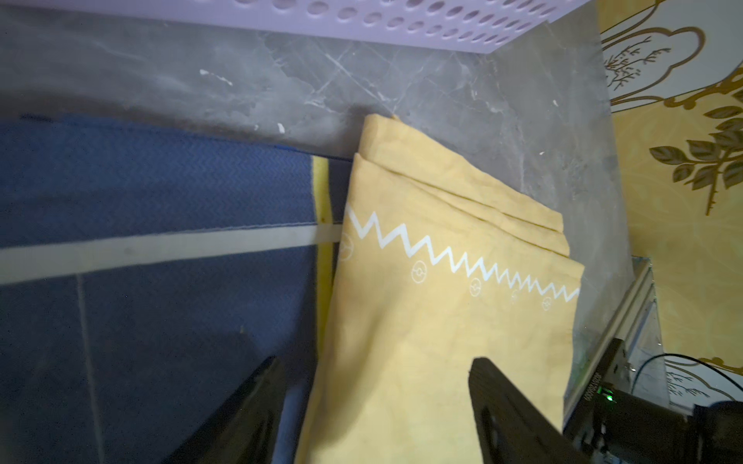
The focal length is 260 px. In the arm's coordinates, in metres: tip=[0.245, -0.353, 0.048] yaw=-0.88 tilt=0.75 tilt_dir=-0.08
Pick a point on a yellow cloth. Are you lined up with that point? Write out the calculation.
Yellow cloth: at (457, 282)
Going straight down, the gripper lands at: (352, 354)
Error right in the image ≈ 0.073 m
Error up in the image ≈ 0.021 m
Image right, in the arm's axes = (cos(yaw), sin(yaw)) = (cos(-0.88), sin(-0.88)) = (0.637, -0.771)
Image up, in the arm's axes = (-sin(yaw), cos(yaw)) = (0.771, 0.637)
Move = error right × image right + error up × image up = 0.073 × (0.637, -0.771) + 0.021 × (0.771, 0.637) = (0.063, -0.043) m
Target = tip + move = (0.245, -0.353) + (0.063, -0.043) = (0.308, -0.396) m
Length of the move = √(0.063² + (-0.043)²) = 0.076 m
Lined up (within 0.02 m)? 0.076 ≥ 0.02, so no
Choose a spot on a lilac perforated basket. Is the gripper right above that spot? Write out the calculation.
Lilac perforated basket: at (450, 24)
Going straight down, the gripper lands at: (352, 354)
Error right in the image ≈ 0.065 m
Error up in the image ≈ 0.164 m
Image right, in the arm's axes = (cos(yaw), sin(yaw)) = (cos(-0.88), sin(-0.88)) = (0.637, -0.771)
Image up, in the arm's axes = (-sin(yaw), cos(yaw)) = (0.771, 0.637)
Move = error right × image right + error up × image up = 0.065 × (0.637, -0.771) + 0.164 × (0.771, 0.637) = (0.168, 0.054) m
Target = tip + move = (0.245, -0.353) + (0.168, 0.054) = (0.413, -0.299) m
Length of the move = √(0.168² + 0.054²) = 0.176 m
Lined up (within 0.02 m)? 0.176 ≥ 0.02, so no
